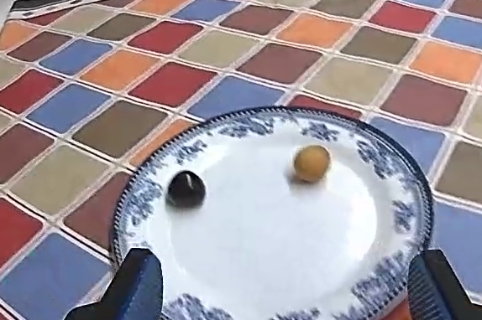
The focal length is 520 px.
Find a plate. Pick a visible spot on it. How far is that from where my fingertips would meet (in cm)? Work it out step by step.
Where the fingertips would meet: at (283, 263), depth ≈ 13.1 cm
Plate: at (279, 264), depth ≈ 31.7 cm
Ahead = object depth - fingertip depth = 31.7 - 13.1 = 18.6 cm
Right of the fingertips ≈ -0.3 cm
Down from the fingertips ≈ 5.0 cm
Total distance = √(ahead² + right² + down²) = √(18.6² + (-0.3)² + 5.0²) = 19.3 cm
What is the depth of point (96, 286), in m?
0.311
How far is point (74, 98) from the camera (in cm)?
48.4
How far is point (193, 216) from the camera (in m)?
0.352
